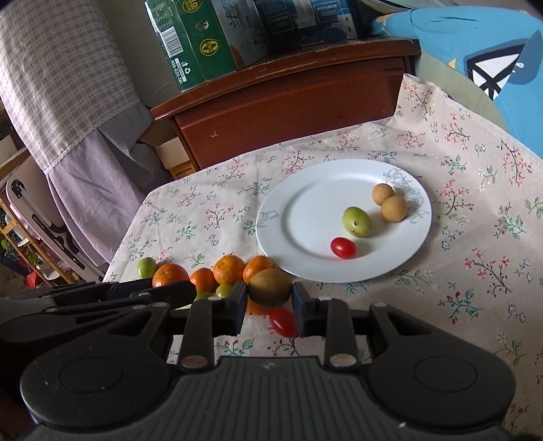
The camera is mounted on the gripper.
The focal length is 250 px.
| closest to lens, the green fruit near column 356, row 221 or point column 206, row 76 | green fruit near column 356, row 221 |
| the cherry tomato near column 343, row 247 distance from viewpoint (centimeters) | 23.1 |
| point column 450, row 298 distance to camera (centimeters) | 17.0 |
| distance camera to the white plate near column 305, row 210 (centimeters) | 31.0 |
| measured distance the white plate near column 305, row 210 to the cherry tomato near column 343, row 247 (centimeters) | 9.2 |
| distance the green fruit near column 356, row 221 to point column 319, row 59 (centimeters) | 27.3 |
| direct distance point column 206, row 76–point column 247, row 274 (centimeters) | 33.3 |
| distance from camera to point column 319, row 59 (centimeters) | 32.7 |
